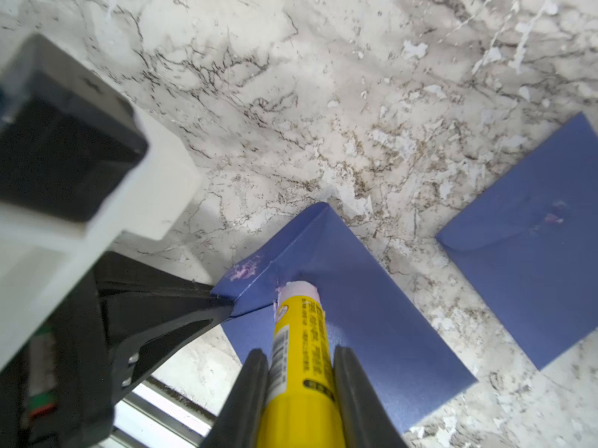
How much distance lies between the uncapped yellow glue stick located at (x=300, y=337) and point (x=501, y=371), point to point?

171 mm.

What distance separates point (x=529, y=115) from point (x=493, y=376)?

161 mm.

How much distance separates the camera from the uncapped yellow glue stick located at (x=300, y=337)?

85 mm.

So how far away from us is point (x=529, y=115) in this picture?

160 mm.

depth from camera for point (x=509, y=366)

171 mm.

Checking: how far is point (x=547, y=354) from my camera right now?

168 mm.

Estimate, in the real 3D scene, the distance from point (x=509, y=366) to point (x=547, y=354).

24 mm.

Let me know whether point (x=501, y=371) is farther from the camera than 400 mm. Reply YES or NO.

NO.

